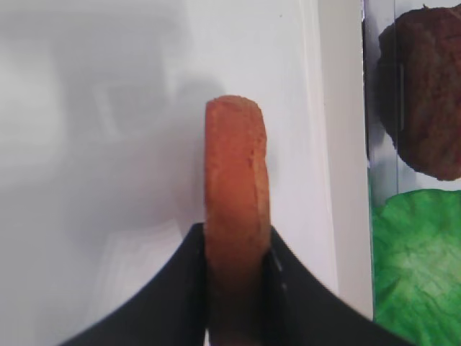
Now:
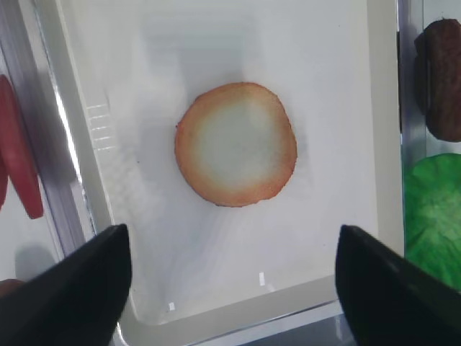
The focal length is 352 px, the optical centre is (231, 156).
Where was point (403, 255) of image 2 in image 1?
[371, 314]
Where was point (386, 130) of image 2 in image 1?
[348, 160]
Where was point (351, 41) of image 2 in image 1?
[300, 37]
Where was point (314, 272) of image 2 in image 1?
out of view
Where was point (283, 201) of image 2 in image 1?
hidden
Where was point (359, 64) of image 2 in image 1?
[311, 70]
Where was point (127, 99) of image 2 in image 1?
out of view
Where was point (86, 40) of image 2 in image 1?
out of view
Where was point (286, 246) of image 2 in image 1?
hidden
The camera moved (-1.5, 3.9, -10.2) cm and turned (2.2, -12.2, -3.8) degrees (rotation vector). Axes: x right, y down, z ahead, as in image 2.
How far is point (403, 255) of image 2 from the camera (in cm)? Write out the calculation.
Match in image 1: (371, 314)
Lens distortion: small
Without the rotation = (371, 314) rotated by (-2.2, 12.2, 3.8) degrees = (458, 363)
Parallax in y = 363 − 255 = 108 px
Pixels from centre = 363 − 156 = 207 px
Depth = (focal length × move down − pixels from centre × move ahead) / parallax = (352 × 3.9 − 207 × (-10.2)) / 108 = (1372.8 − (-2111.4)) / 108 = 3484.2 / 108 = 32.3 cm
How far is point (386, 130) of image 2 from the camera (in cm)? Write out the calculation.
Match in image 1: (348, 160)
Lens distortion: small
Without the rotation = (348, 160) rotated by (-2.2, 12.2, 3.8) degrees = (438, 186)
Parallax in y = 186 − 130 = 56 px
Pixels from centre = 186 − 156 = 30 px
Depth = (focal length × move down − pixels from centre × move ahead) / parallax = (352 × 3.9 − 30 × (-10.2)) / 56 = (1372.8 − (-306)) / 56 = 1678.8 / 56 = 30.0 cm
